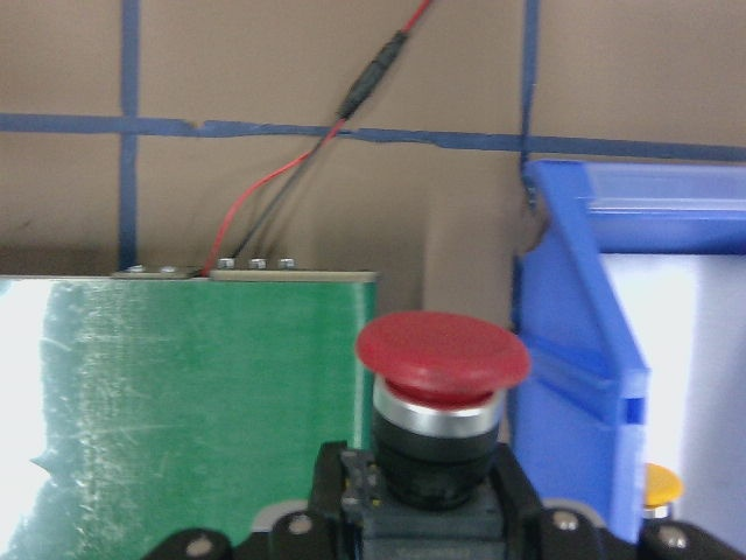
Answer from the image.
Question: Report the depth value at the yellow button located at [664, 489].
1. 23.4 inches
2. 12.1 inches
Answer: 2

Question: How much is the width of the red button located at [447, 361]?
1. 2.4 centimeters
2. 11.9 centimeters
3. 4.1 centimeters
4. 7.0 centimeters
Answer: 3

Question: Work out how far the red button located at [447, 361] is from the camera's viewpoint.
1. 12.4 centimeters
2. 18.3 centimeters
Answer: 1

